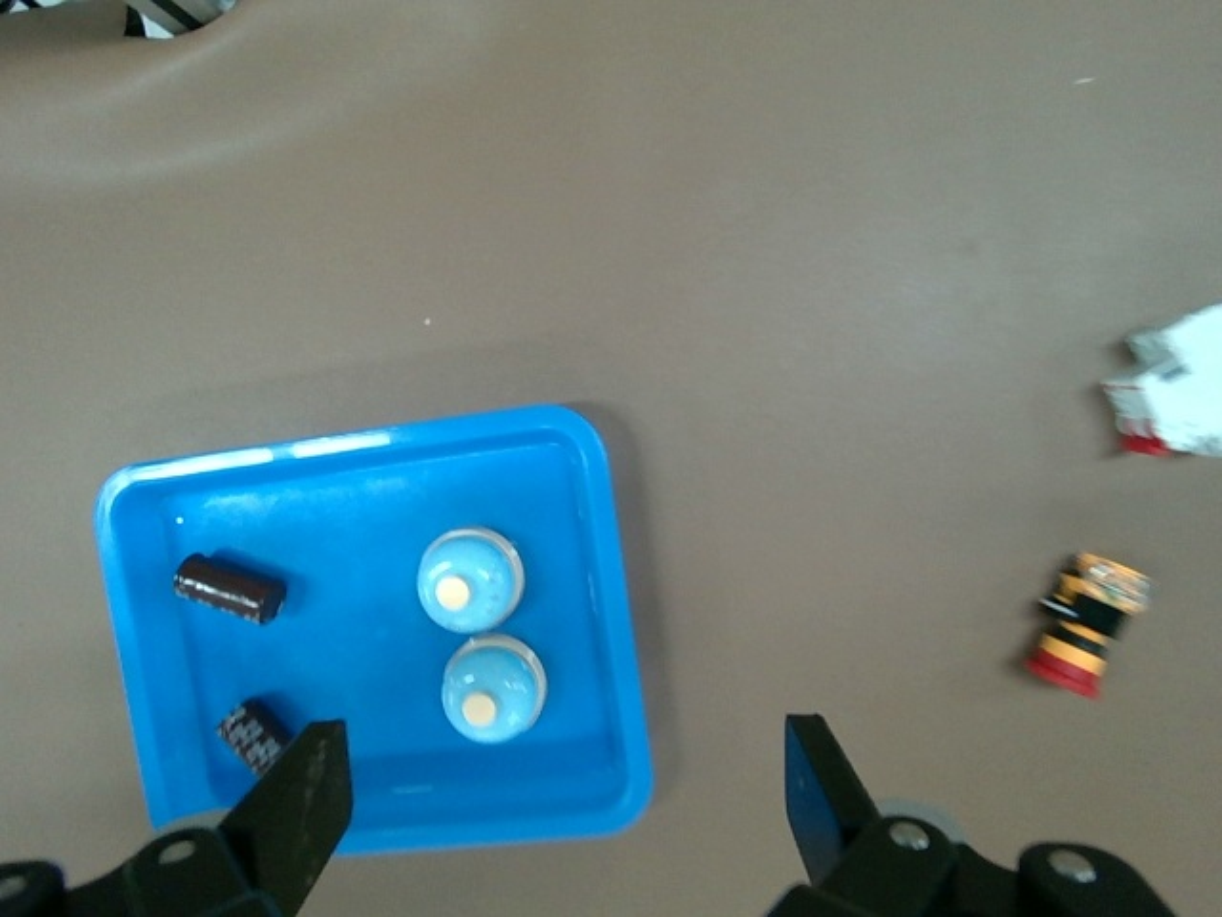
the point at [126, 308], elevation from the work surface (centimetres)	0.0
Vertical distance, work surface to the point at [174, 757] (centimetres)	2.5
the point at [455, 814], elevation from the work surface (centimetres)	1.7
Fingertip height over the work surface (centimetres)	30.0
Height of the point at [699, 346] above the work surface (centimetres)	0.0
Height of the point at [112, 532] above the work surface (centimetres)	3.5
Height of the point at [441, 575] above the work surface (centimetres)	3.8
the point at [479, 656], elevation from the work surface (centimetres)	2.7
